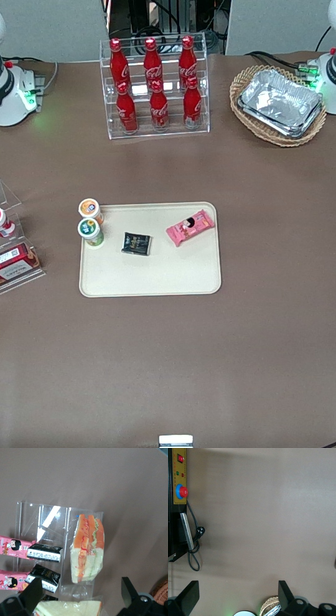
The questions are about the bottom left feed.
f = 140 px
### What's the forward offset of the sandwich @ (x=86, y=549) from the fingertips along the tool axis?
around 50 millimetres

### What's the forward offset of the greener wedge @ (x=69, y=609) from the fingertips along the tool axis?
around 114 millimetres

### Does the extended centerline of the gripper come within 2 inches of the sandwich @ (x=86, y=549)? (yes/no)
yes

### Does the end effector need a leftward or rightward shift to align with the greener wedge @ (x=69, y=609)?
left

